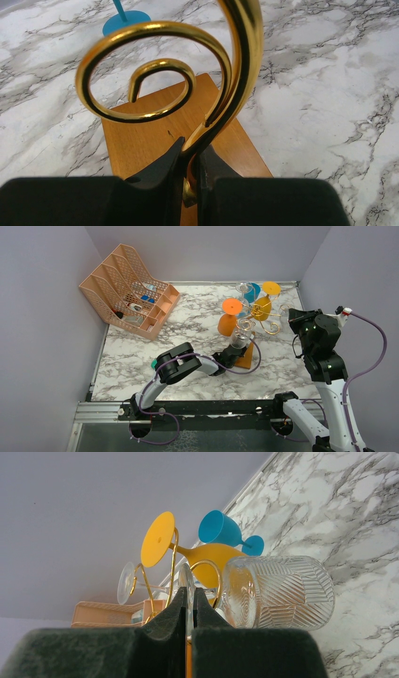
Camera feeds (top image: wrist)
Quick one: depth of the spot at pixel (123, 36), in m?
about 0.079 metres
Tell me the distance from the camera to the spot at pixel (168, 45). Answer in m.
about 0.282 metres
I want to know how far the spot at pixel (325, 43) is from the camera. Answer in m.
about 0.265 metres
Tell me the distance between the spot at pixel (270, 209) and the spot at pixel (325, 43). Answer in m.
about 0.300 metres
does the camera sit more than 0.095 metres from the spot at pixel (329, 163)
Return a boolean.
true
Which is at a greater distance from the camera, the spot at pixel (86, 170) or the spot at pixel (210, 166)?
the spot at pixel (86, 170)
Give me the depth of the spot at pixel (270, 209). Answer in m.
about 0.031 metres
